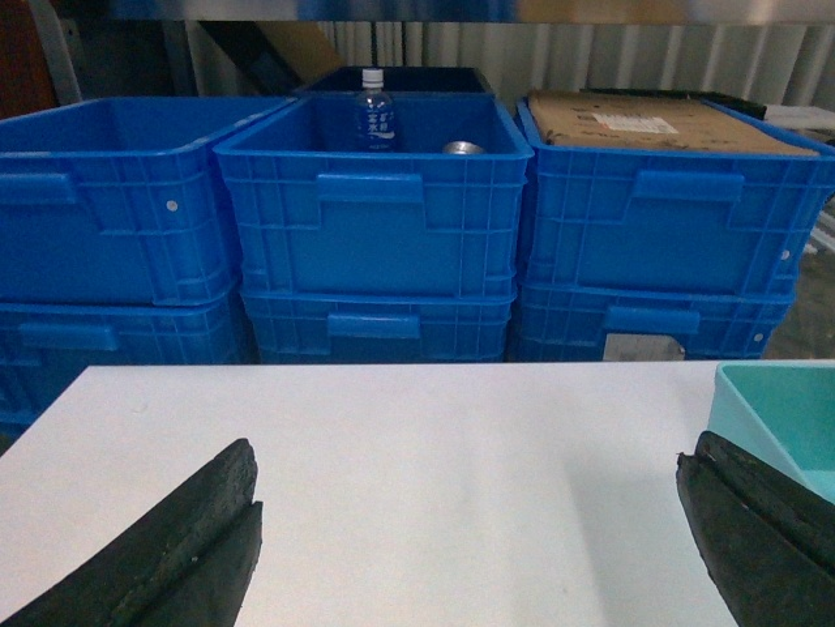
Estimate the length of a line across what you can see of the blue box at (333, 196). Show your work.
True size ≈ 29.1 cm
Edge pixels: (232, 196), (519, 196)
Size in pixels = 519 - 232 = 287 px
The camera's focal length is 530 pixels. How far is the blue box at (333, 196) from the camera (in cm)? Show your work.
Distance from the camera = focal length × true size / size in pixels = 530 × 29.1 / 287 = 53.7 cm
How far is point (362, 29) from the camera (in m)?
1.732
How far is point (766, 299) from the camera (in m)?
0.601
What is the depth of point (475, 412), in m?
0.506
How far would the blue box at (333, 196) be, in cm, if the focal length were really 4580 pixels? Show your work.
Distance from the camera = focal length × true size / size in pixels = 4580 × 29.1 / 287 = 464.4 cm
